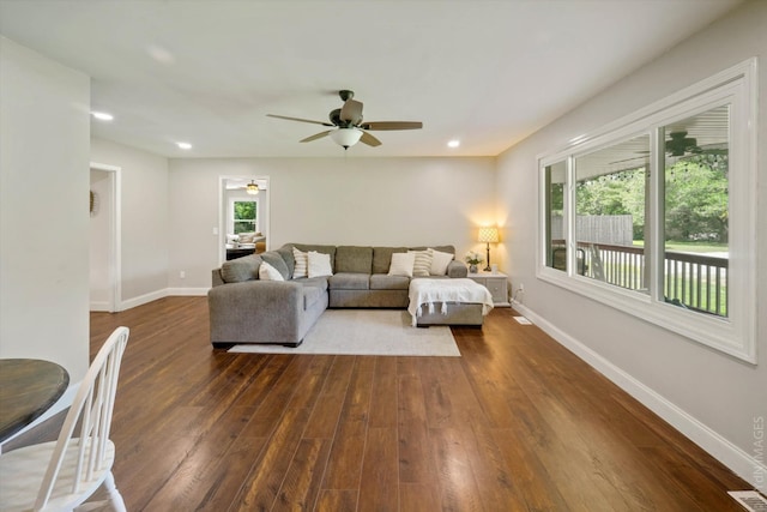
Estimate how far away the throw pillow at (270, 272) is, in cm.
392.2
